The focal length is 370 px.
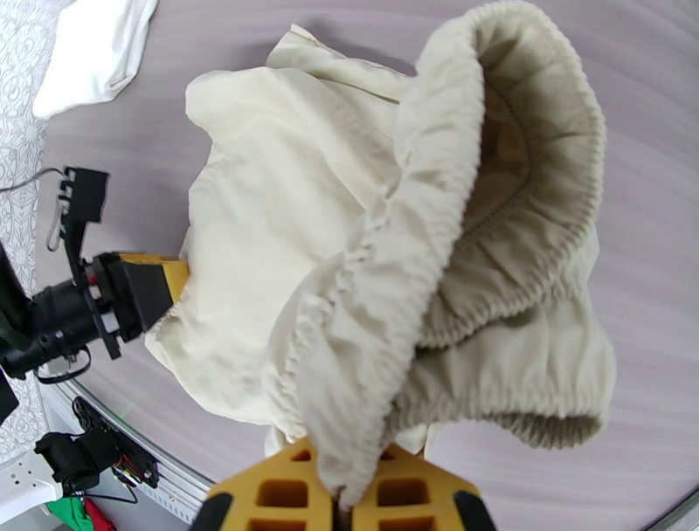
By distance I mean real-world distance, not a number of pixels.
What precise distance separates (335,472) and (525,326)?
5.1 cm

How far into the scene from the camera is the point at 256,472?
6.8 centimetres

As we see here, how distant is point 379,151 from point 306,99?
6.4 cm

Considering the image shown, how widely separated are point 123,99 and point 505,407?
0.456 meters

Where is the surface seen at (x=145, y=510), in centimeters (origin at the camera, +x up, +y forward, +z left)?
(-41.8, 44.6, 35.3)

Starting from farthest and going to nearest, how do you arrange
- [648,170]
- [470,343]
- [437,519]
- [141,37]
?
[141,37]
[648,170]
[470,343]
[437,519]

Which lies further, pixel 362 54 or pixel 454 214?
pixel 362 54

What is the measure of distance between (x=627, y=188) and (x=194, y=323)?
14.97 inches

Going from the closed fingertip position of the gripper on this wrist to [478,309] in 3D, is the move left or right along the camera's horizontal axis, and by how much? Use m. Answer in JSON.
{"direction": "right", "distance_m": 0.025}

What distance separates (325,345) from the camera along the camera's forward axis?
6.8cm

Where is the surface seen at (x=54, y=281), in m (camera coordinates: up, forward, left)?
(-0.019, 0.421, 0.454)

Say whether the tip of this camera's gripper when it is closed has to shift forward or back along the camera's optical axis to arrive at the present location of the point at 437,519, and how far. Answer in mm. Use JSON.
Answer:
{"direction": "back", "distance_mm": 37}

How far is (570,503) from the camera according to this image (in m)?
0.248

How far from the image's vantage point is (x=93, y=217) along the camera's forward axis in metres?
0.230

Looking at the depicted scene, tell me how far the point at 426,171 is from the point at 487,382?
0.142 feet

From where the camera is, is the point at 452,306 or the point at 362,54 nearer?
the point at 452,306

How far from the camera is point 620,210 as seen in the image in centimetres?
21.1

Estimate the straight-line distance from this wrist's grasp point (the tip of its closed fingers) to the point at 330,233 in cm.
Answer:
18.5

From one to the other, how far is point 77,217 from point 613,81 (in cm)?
42.9

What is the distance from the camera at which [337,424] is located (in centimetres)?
6.3

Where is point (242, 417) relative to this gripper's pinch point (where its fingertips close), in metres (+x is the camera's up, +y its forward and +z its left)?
(-0.087, 0.217, 0.100)

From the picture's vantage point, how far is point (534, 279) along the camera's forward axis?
0.076 m

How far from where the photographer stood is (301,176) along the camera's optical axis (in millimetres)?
260

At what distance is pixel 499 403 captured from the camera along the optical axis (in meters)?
0.067

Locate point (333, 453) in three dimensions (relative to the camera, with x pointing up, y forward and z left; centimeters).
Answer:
(-3.4, 6.2, 0.3)

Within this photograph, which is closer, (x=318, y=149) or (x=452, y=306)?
(x=452, y=306)

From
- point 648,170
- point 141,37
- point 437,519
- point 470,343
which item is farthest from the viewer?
point 141,37
